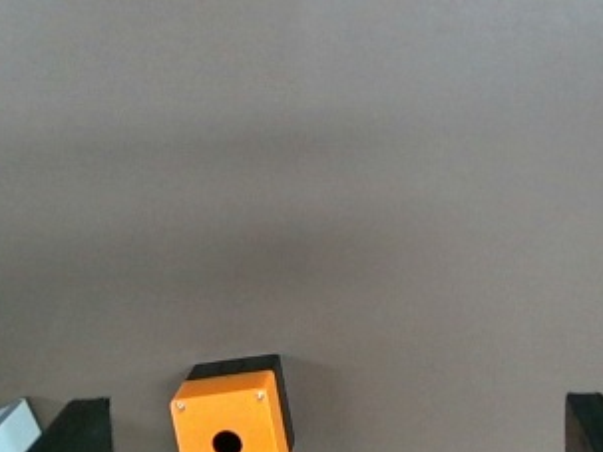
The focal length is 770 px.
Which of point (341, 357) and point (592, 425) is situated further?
point (341, 357)

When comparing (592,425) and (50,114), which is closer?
(592,425)

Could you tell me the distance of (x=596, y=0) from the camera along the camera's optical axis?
534 mm

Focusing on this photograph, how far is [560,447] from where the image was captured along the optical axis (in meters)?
0.627

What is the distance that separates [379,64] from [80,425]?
45.7 cm

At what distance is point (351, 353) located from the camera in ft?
2.068

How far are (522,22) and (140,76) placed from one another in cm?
29.2

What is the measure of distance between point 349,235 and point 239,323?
11.4cm

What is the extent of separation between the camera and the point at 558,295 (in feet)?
1.953

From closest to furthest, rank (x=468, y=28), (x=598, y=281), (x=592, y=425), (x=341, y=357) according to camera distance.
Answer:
(x=592, y=425)
(x=468, y=28)
(x=598, y=281)
(x=341, y=357)

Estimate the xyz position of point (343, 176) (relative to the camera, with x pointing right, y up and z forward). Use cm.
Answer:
(3.3, 3.9, 59.4)

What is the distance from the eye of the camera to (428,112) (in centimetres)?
57.3

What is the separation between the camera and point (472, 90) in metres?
0.564

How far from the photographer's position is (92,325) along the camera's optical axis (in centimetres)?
65.3

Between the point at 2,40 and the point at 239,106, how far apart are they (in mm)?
188

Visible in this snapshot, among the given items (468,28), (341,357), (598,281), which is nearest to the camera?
(468,28)

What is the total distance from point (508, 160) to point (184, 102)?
0.252 meters

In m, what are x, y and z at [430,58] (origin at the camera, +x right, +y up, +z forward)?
(0.097, 0.125, 0.562)

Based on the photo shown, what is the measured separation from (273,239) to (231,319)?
0.074 meters

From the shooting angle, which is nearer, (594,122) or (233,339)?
(594,122)

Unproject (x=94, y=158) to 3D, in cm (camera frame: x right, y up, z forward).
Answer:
(-15.9, 5.4, 61.7)

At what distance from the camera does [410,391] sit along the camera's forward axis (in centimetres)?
63.2

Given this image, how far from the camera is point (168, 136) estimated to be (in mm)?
605
